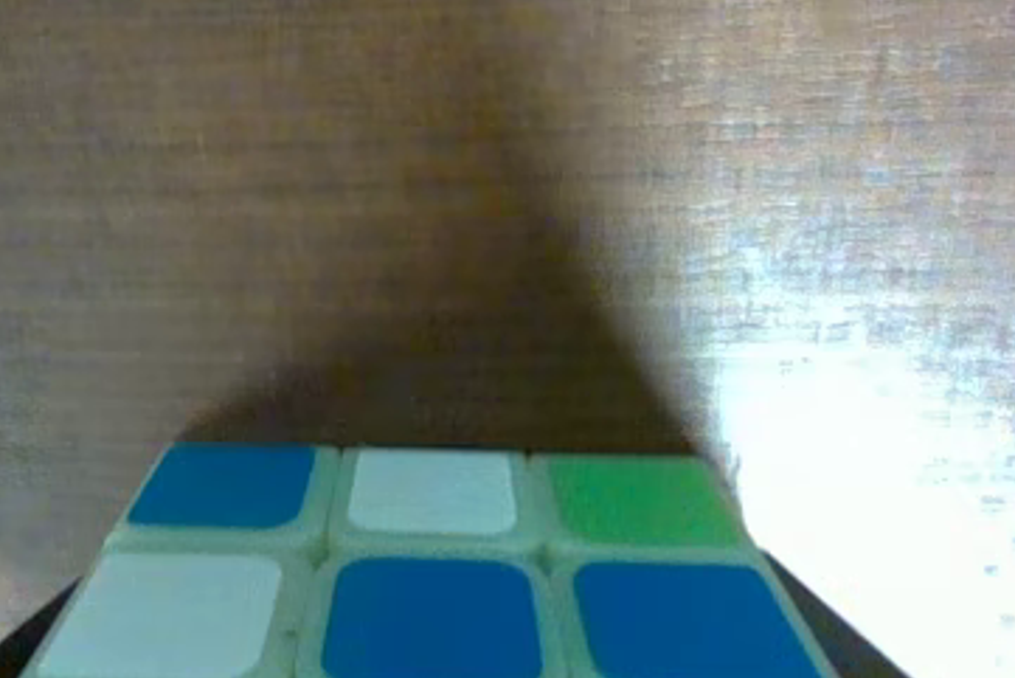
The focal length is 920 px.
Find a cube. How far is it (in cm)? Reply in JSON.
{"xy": [431, 640], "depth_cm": 6.7}
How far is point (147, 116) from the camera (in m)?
0.087
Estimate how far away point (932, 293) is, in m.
0.090
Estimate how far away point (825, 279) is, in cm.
9.0
